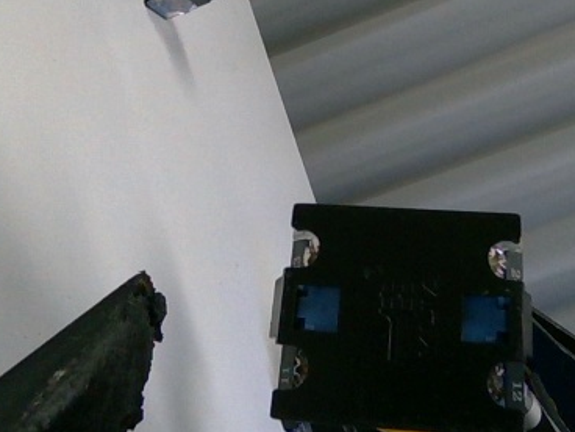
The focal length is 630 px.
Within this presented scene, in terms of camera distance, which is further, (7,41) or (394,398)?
(7,41)

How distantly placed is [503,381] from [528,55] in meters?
0.82

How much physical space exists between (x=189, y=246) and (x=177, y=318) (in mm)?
52

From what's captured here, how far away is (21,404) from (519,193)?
0.87 metres

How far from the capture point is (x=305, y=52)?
86.6 cm

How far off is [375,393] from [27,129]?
185 mm

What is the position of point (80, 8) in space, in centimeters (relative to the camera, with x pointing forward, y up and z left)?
(31.3, 10.3, 10.2)

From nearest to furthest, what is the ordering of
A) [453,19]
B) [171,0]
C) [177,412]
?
[177,412] → [171,0] → [453,19]

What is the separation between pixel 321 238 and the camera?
117 millimetres

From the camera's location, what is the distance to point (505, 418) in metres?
0.10

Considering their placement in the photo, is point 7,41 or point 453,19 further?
point 453,19

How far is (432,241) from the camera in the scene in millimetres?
113

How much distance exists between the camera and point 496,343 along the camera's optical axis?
10.7cm

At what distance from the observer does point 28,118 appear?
245mm

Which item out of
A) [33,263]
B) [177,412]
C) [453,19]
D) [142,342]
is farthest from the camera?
[453,19]

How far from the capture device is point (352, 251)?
116 millimetres

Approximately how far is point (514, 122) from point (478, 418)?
2.659 ft

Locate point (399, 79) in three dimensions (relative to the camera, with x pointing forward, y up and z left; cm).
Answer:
(86.1, 19.3, -15.8)

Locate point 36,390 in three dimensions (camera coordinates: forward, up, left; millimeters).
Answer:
(77, -20, 29)

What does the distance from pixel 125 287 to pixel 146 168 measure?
9.44 inches

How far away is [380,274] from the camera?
0.11 m

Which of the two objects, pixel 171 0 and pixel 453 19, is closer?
pixel 171 0

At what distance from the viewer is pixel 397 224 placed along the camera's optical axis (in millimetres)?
115
